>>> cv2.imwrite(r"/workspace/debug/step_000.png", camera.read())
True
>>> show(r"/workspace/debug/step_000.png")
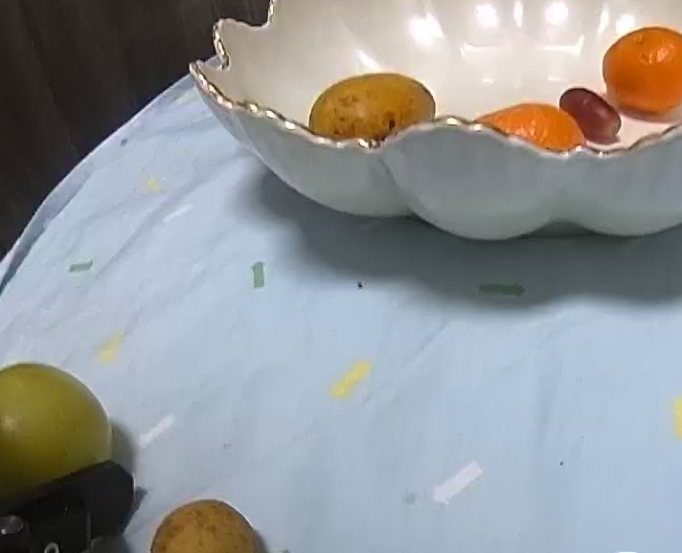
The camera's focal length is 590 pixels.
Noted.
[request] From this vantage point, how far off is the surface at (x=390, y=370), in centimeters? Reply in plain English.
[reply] The range from the camera to the surface at (x=390, y=370) is 16.9 cm.
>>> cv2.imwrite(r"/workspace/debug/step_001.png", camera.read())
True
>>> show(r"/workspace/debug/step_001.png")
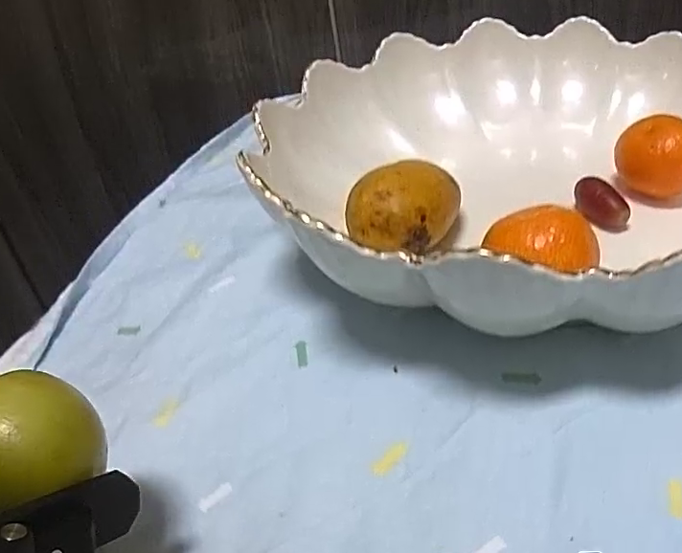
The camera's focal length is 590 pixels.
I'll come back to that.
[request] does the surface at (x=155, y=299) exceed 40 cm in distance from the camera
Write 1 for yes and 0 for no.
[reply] 0
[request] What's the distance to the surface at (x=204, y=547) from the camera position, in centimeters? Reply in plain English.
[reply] Looking through the camera, the surface at (x=204, y=547) is about 17.7 cm away.
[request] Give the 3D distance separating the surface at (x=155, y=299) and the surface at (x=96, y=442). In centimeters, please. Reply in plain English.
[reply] The distance from the surface at (x=155, y=299) to the surface at (x=96, y=442) is 15.5 cm.
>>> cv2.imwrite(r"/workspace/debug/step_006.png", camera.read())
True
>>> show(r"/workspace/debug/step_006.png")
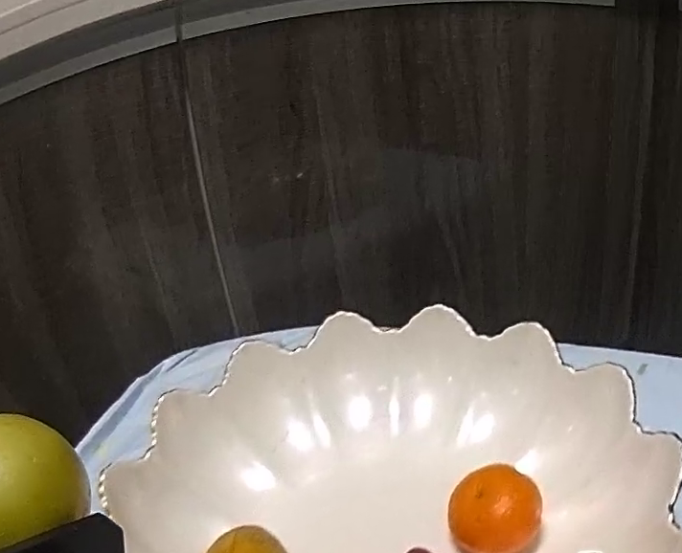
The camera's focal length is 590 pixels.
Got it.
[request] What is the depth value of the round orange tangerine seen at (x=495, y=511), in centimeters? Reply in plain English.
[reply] In camera coordinates, the round orange tangerine seen at (x=495, y=511) has a depth of 24.6 cm.
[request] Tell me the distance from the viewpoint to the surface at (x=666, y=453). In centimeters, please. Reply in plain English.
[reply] The surface at (x=666, y=453) appears at a camera distance of 22.5 cm.
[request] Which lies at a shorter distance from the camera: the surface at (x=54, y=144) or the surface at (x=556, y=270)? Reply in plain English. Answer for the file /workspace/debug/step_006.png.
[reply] When the surface at (x=54, y=144) and the surface at (x=556, y=270) are compared by distance to the camera, the closer is the surface at (x=54, y=144).
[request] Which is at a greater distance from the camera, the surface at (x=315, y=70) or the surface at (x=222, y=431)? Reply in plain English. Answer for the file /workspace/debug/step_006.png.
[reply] In terms of distance to the camera, between the surface at (x=315, y=70) and the surface at (x=222, y=431) the larger belongs to the surface at (x=315, y=70).
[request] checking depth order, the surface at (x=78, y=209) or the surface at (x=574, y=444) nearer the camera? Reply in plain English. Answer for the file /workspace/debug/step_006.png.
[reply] From the camera's viewpoint, the closer of the surface at (x=78, y=209) and the surface at (x=574, y=444) is the surface at (x=574, y=444).
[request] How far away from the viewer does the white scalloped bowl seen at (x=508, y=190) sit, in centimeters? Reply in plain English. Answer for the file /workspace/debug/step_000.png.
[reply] Measured from the camera, the white scalloped bowl seen at (x=508, y=190) is 14.6 cm away.
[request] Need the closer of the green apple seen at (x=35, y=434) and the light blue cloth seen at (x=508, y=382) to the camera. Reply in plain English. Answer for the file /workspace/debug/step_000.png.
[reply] Looking at the green apple seen at (x=35, y=434) and the light blue cloth seen at (x=508, y=382), the camera sits closer to the green apple.
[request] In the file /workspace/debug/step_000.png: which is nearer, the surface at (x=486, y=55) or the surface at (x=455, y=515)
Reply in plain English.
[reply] When the surface at (x=486, y=55) and the surface at (x=455, y=515) are compared by distance to the camera, the closer is the surface at (x=455, y=515).
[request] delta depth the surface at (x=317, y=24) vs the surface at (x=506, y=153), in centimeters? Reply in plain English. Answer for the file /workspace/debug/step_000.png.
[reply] The range offset of the surface at (x=317, y=24) beyond the surface at (x=506, y=153) is 17.6 cm.
